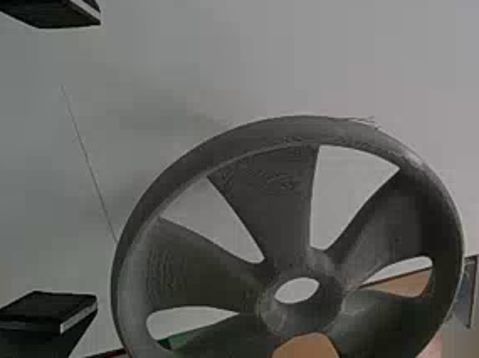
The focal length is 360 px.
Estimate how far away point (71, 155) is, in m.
0.456
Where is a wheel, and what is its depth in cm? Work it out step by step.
Pixel: (175, 271)
Opposite edges: (121, 236), (461, 236)
Span in pixels = 461 - 121 = 340 px
Physical span ≈ 26.4 cm
Depth = focal length × physical span / span in pixels = 360 × 26.4 / 340 = 28.0 cm
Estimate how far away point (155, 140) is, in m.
0.471
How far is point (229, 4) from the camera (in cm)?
43.0
